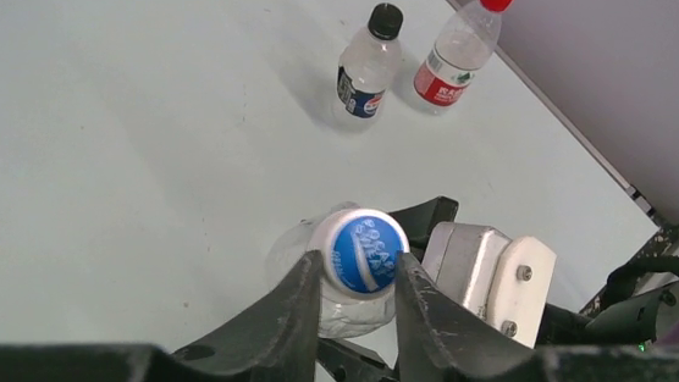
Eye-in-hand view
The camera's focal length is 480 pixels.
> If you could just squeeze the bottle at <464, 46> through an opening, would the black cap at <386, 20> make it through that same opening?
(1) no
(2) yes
(2)
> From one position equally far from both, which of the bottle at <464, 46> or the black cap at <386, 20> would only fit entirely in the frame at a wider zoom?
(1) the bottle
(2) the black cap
(1)
